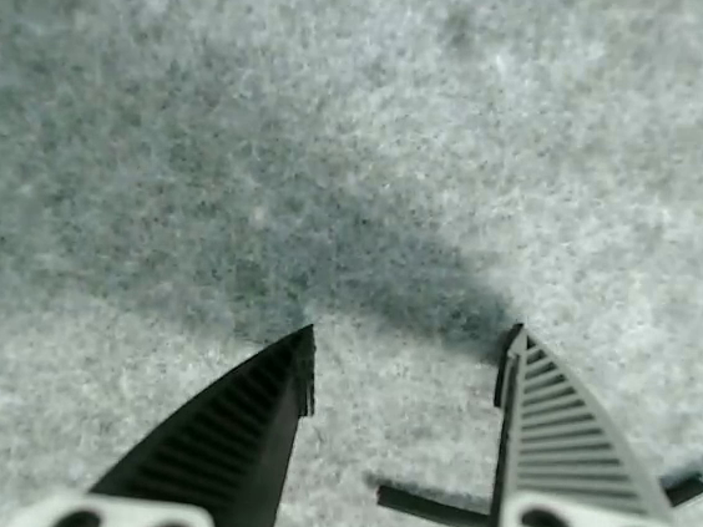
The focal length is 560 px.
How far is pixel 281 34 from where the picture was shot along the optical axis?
0.339 ft

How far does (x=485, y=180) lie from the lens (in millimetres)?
111

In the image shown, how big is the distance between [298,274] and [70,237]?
4.8 centimetres

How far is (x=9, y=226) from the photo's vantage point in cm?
11.5

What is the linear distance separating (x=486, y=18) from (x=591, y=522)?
83 mm

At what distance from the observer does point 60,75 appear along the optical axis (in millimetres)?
106

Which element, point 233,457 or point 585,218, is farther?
point 585,218

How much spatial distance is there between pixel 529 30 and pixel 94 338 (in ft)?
0.35

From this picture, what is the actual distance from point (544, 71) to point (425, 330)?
56 mm

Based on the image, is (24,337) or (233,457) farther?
(24,337)

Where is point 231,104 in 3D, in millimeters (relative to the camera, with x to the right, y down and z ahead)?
(-23, -30, 107)

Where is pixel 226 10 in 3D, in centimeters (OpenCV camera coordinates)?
(-2.3, -4.6, 10.2)

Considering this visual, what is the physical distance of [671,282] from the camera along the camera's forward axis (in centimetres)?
11.8

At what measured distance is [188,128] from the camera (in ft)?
0.36

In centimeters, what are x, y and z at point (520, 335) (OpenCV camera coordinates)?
(3.4, 1.5, 11.5)

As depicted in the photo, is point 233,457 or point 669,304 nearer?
point 233,457

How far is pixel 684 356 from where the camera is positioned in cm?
12.3

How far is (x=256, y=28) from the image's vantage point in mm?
103

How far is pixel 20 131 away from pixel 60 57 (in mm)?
17

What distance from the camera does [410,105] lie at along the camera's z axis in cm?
10.7

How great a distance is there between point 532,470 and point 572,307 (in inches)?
1.82
